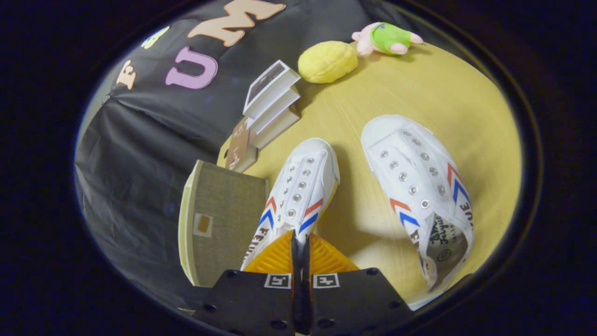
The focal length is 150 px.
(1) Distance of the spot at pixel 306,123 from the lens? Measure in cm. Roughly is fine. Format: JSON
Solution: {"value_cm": 33}
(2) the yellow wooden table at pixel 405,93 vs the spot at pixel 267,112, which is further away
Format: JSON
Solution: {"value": "spot at pixel 267,112"}
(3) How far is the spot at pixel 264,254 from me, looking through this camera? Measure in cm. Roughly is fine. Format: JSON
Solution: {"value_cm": 10}
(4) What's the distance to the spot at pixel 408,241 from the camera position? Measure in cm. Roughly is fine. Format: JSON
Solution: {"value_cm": 13}
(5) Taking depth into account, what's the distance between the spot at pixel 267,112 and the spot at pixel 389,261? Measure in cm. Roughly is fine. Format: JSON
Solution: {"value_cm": 41}
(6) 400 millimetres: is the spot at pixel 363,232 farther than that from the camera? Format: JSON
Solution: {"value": false}
